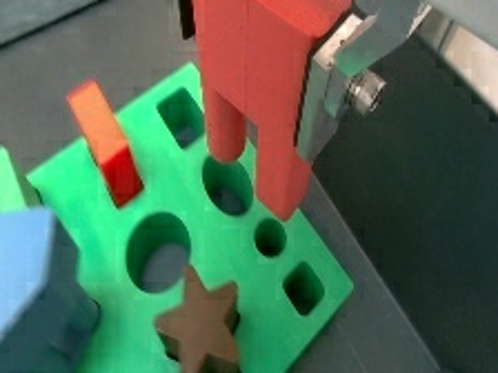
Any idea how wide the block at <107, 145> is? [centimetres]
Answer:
2.7 centimetres
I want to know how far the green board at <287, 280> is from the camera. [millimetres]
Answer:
288 millimetres
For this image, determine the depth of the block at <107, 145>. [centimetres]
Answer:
26.4 centimetres
